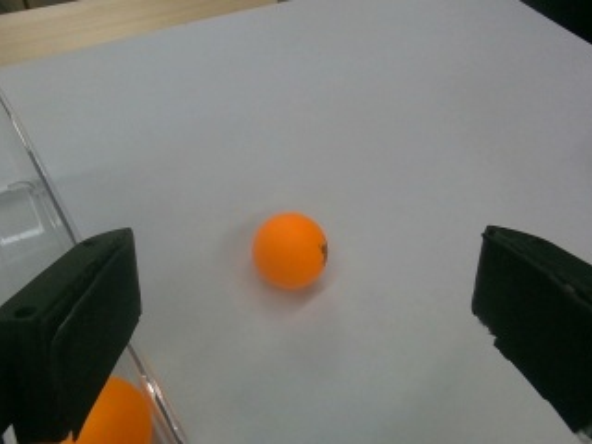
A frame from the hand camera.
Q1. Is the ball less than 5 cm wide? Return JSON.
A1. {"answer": true}

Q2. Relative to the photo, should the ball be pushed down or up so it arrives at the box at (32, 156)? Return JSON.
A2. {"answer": "up"}

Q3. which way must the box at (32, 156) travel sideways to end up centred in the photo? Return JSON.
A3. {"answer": "right"}

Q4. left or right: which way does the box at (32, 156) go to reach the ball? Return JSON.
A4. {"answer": "right"}

